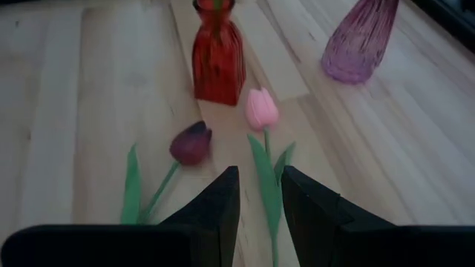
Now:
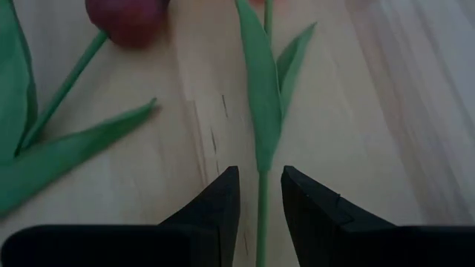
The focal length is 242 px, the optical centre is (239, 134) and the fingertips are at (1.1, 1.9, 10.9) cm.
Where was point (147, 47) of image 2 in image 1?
[199, 164]
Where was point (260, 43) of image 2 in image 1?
[263, 159]
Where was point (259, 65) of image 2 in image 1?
[264, 169]
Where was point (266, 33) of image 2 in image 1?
[266, 153]
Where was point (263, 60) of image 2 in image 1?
[266, 167]
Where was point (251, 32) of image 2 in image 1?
[258, 153]
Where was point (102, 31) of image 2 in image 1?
[176, 160]
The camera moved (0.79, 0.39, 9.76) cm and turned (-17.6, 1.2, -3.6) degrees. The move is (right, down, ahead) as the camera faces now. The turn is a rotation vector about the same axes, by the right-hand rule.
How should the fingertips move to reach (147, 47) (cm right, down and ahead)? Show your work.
Match in image 1: (199, 164)
Lens distortion: small
With the camera's turn undone = (199, 164) rotated by (17.6, -1.2, 3.6) degrees = (194, 86)
Disparity in x = 194 − 147 = 47 px
Pixels from centre = 194 − 239 = -45 px
Depth = (focal length × move right − pixels from centre × move ahead) / disparity = (242 × 0.79 − (-45) × 9.76) / 47 = (191.18 − (-439.2)) / 47 = 630.38 / 47 = 13.4 cm
Right of the camera = (x − centre x) × depth / focal length = (147 − 239) × 13.4 / 242 = -5.1 cm
Down from the camera = (y − centre y) × depth / focal length = (47 − 134) × 13.4 / 242 = -4.8 cm
From the fingertips = (right, down, depth) − fingertips = (-5.1, -4.8, 13.4) − (1.1, 1.9, 10.9) = (-6.2, -6.7, 2.5) cm
Between the fingers? no
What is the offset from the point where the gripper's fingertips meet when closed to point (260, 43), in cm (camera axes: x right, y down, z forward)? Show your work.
Match in image 1: (263, 159)
Lens distortion: small
With the camera's turn undone = (263, 159) rotated by (17.6, -1.2, 3.6) degrees = (259, 85)
Disparity in y = 85 − 43 = 42 px
Pixels from centre = 85 − 134 = -49 px
Depth = (focal length × move down − pixels from centre × move ahead) / disparity = (242 × 0.39 − (-49) × 9.76) / 42 = (94.38 − (-478.24)) / 42 = 572.62 / 42 = 13.6 cm
Right of the camera = (x − centre x) × depth / focal length = (260 − 239) × 13.6 / 242 = 1.2 cm
Down from the camera = (y − centre y) × depth / focal length = (43 − 134) × 13.6 / 242 = -5.1 cm
From the fingertips = (right, down, depth) − fingertips = (1.2, -5.1, 13.6) − (1.1, 1.9, 10.9) = (0.1, -7.0, 2.7) cm
Between the fingers? no
